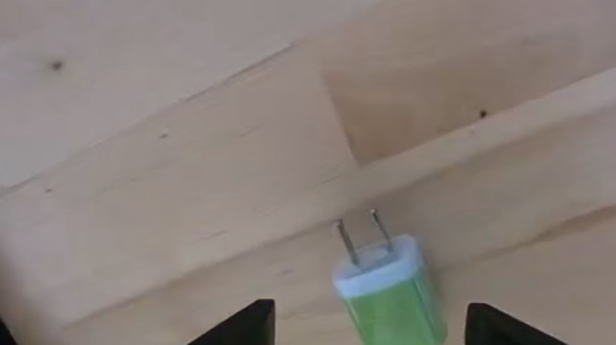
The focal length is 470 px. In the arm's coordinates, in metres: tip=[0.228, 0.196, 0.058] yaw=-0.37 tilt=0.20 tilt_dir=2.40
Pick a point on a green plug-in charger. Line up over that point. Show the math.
Green plug-in charger: at (392, 300)
Spot straight below the gripper: (382, 261)
Offset right in the image ≈ 0.005 m
Offset up in the image ≈ -0.012 m
Image right, in the arm's axes = (cos(yaw), sin(yaw)) = (cos(-0.37), sin(-0.37)) = (0.932, -0.362)
Image up, in the arm's axes = (-sin(yaw), cos(yaw)) = (0.362, 0.932)
Move = offset right × image right + offset up × image up = 0.005 × (0.932, -0.362) + (-0.012) × (0.362, 0.932) = (0.000, -0.013) m
Target = tip + move = (0.228, 0.196) + (0.000, -0.013) = (0.228, 0.183) m
Length of the move = √(0.000² + (-0.013)²) = 0.013 m
Lined up before the move (within 0.02 m)? 0.013 < 0.02, so yes
